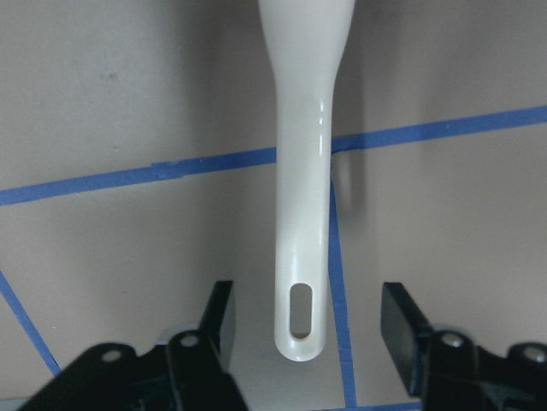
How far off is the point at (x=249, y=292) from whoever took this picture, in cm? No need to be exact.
29
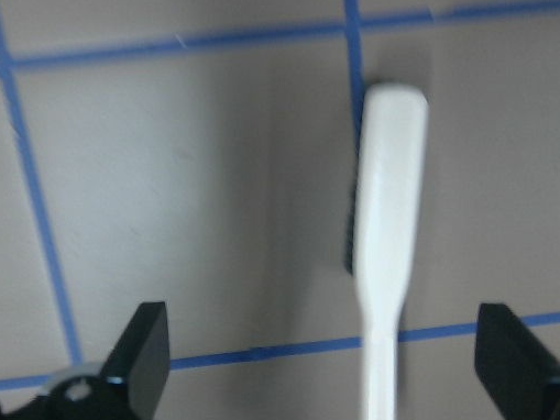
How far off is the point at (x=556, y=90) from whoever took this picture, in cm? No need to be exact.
36
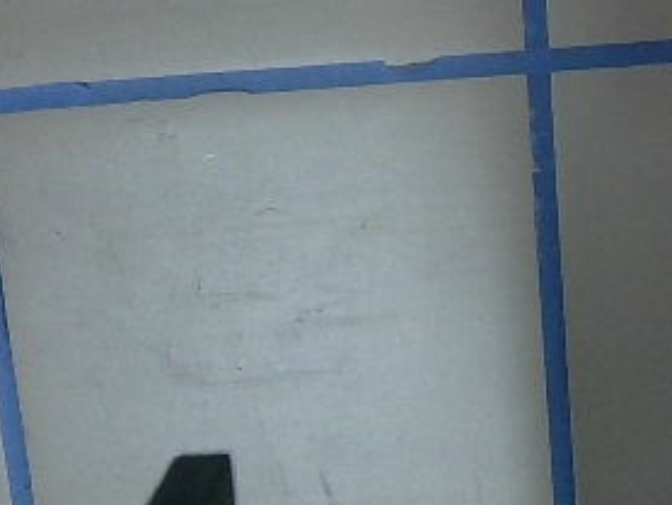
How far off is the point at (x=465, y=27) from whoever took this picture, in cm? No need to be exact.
46
